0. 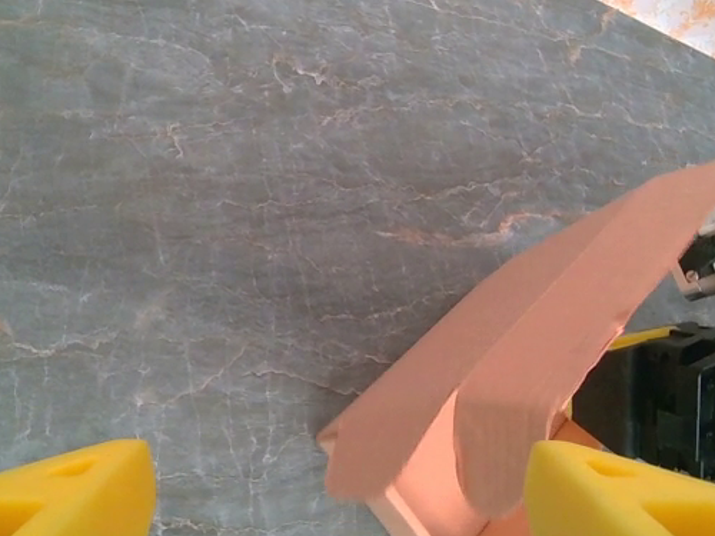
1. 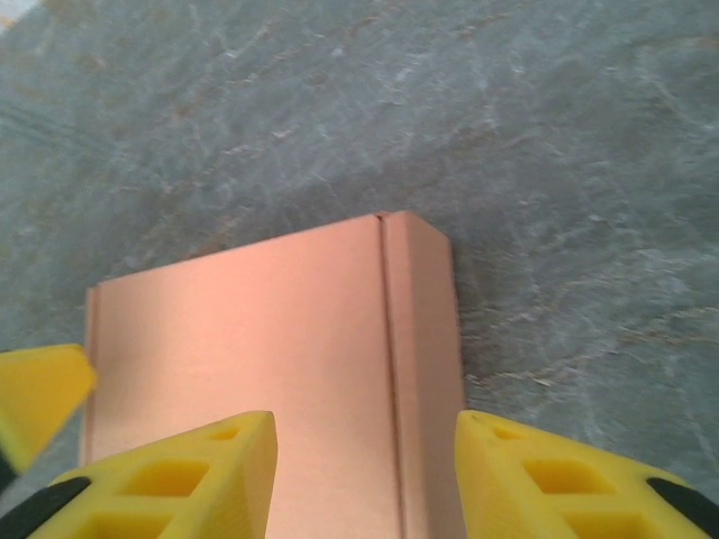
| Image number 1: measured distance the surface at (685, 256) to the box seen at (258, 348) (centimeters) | 12.4 |
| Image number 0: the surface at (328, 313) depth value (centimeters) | 32.4 |
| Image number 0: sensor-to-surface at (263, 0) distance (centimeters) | 38.2 |
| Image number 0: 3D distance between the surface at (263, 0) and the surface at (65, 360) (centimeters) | 27.0 |
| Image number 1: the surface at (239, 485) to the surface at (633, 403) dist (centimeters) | 10.4 |
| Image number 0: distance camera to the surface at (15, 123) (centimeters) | 29.1 |
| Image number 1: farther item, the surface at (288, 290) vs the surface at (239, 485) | surface at (288, 290) |
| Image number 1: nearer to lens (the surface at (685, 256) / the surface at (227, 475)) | surface at (227, 475) |
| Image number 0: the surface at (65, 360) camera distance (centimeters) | 26.4 |
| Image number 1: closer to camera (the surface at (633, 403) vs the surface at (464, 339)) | surface at (633, 403) |
